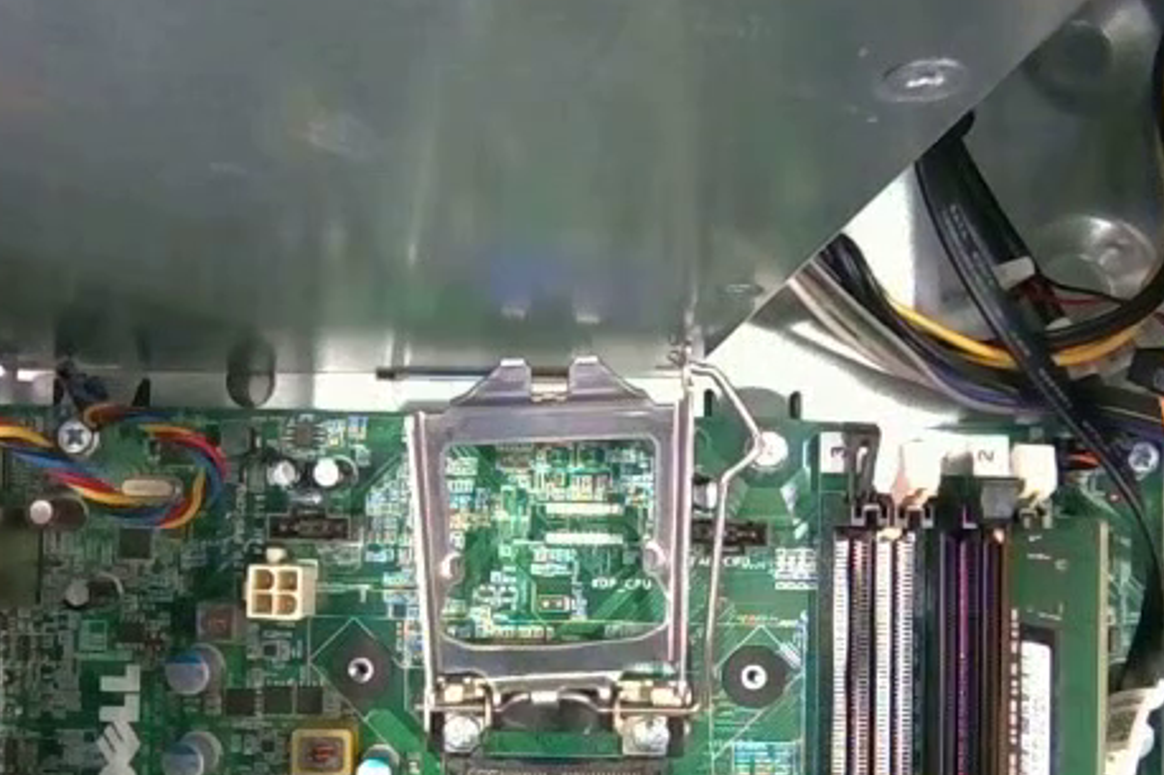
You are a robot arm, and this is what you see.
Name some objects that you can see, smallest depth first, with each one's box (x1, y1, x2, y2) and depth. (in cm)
white cable connector: [1012, 442, 1060, 508]; 17.4 cm
metal CPU socket bracket: [409, 358, 696, 752]; 18.8 cm

